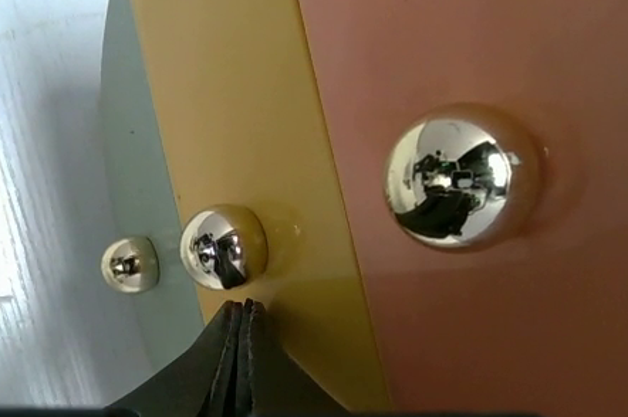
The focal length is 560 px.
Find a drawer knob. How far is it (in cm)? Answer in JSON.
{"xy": [223, 241], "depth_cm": 13.6}
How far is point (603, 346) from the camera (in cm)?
7.8
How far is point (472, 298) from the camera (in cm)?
9.4
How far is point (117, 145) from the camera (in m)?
0.220
